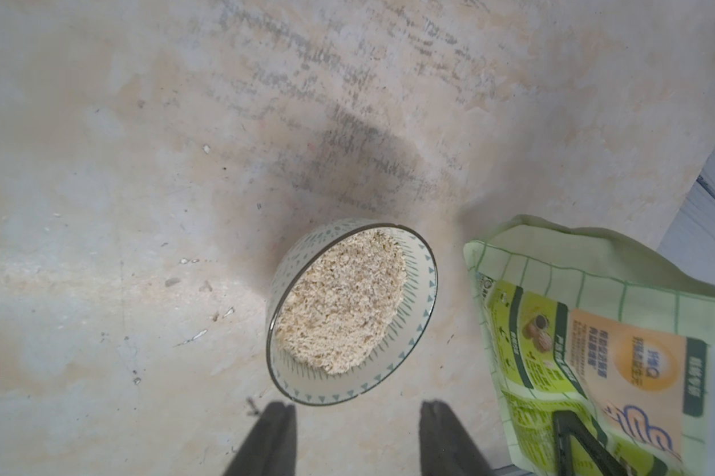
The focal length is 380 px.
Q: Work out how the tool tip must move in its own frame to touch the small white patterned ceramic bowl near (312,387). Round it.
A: left by 2 centimeters / down by 12 centimeters / forward by 10 centimeters
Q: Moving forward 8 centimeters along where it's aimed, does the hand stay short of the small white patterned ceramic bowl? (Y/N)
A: Y
